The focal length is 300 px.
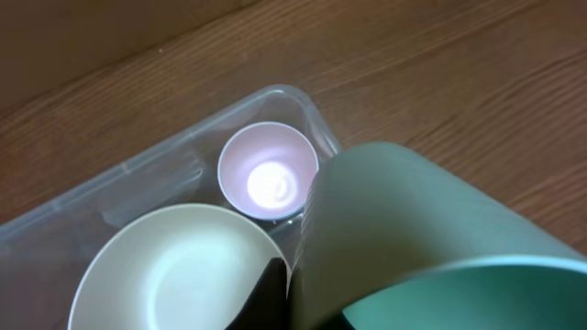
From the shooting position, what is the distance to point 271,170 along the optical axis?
239mm

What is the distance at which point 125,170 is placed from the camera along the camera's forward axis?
20.7 centimetres

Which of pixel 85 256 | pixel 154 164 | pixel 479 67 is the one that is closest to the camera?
pixel 154 164

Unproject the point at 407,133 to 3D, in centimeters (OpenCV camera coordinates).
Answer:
(13.6, -3.9, 35.8)

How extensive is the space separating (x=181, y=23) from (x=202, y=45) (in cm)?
3.4

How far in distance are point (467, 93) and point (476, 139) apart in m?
0.062

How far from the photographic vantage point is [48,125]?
354mm

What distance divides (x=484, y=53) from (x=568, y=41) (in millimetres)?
115

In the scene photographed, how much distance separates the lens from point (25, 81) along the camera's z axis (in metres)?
0.332

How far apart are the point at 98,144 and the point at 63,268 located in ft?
0.461

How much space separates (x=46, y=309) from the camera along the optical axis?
0.309m

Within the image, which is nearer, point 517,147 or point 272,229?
point 272,229

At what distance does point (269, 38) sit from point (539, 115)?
35.3cm

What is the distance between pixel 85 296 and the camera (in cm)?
22.6

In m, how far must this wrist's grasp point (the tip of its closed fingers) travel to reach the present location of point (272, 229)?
0.233

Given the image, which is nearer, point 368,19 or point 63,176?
point 63,176

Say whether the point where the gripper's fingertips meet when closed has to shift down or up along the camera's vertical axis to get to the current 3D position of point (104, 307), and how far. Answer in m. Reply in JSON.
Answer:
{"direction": "down", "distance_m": 0.082}

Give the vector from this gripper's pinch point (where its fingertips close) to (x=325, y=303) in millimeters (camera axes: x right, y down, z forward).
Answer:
(7, -4, -32)

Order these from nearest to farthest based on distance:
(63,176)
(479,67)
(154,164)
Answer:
(154,164), (63,176), (479,67)

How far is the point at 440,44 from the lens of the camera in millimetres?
386

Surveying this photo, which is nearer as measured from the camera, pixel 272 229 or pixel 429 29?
pixel 272 229

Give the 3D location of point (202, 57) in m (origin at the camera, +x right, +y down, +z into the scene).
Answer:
(-0.117, -0.138, 0.376)

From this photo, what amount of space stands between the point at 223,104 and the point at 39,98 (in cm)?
22.5

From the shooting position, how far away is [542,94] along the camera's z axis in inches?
14.65

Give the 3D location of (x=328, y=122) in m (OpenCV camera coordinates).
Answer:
(0.041, -0.052, 0.360)

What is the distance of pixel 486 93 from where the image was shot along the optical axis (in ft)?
1.219

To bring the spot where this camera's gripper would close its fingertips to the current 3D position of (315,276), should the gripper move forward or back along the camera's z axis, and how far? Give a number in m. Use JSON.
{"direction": "back", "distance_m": 0.024}
